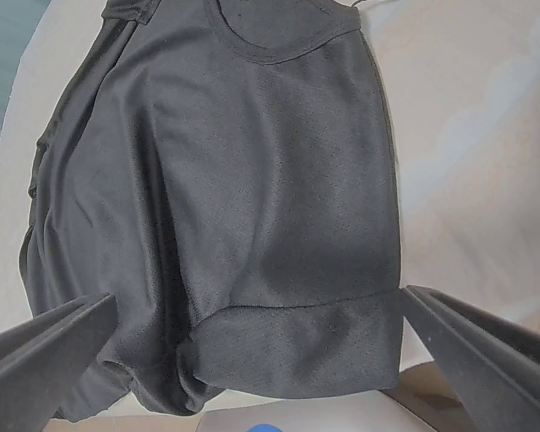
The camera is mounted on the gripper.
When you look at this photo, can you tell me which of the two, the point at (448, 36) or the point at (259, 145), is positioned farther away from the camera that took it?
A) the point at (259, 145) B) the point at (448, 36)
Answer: A) the point at (259, 145)
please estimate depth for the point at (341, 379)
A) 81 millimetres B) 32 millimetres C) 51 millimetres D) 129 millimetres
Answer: D) 129 millimetres
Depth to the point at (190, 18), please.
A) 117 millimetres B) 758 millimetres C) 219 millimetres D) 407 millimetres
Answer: C) 219 millimetres
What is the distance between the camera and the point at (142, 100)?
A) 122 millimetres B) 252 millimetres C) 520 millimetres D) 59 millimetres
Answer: B) 252 millimetres
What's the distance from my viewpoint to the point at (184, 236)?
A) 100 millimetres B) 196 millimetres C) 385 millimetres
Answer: B) 196 millimetres
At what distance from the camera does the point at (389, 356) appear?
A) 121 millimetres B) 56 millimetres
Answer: A) 121 millimetres
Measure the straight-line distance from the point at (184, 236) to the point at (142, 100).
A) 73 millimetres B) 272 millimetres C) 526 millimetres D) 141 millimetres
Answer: D) 141 millimetres
